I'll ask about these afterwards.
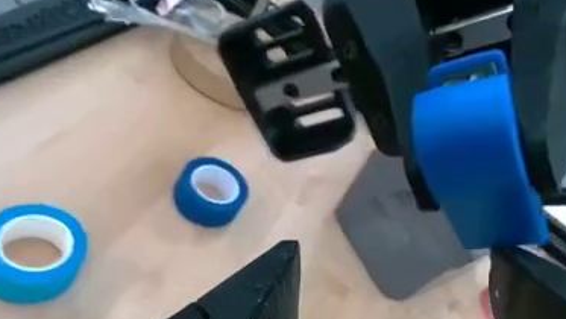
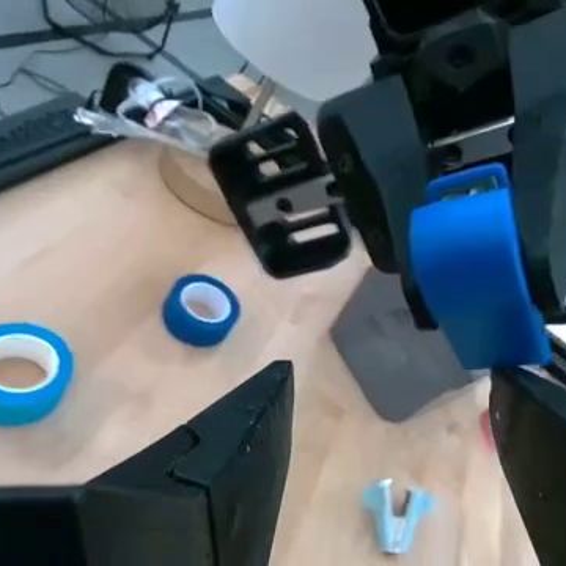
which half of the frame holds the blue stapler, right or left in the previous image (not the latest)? Right.
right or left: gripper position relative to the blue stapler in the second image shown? Left.
